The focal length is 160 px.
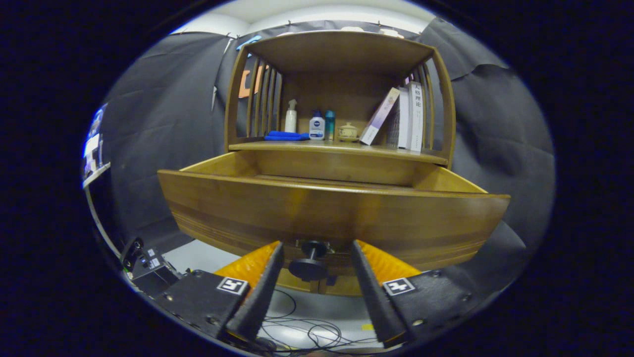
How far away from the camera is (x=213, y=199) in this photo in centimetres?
15.2

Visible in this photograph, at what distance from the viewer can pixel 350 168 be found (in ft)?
1.445

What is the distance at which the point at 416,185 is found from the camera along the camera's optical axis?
40.4cm

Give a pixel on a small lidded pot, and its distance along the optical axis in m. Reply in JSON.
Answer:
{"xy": [348, 131], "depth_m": 0.546}

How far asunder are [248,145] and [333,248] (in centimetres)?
33.1

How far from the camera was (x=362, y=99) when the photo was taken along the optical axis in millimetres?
570

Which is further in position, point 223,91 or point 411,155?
point 223,91

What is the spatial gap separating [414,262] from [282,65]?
76.4cm

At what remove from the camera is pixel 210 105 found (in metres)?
0.818

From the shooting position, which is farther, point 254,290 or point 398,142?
point 398,142

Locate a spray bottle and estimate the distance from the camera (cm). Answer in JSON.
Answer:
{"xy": [291, 116], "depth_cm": 58.8}

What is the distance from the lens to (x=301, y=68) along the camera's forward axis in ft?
1.642

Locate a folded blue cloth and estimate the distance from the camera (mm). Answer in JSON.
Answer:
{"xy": [287, 135], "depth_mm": 523}

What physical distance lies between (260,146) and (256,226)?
248 mm

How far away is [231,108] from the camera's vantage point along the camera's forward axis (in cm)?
31.6

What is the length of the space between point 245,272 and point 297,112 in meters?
0.684

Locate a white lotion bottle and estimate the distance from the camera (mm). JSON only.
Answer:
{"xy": [317, 126], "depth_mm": 590}

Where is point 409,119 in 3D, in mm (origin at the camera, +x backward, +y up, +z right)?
(-416, 225, 283)

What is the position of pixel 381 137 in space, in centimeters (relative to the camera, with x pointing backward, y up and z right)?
(-61.2, 20.8, 25.2)

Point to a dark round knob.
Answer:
(309, 264)

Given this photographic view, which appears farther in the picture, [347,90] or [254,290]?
[347,90]

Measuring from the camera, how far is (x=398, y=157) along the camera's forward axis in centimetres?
29.1
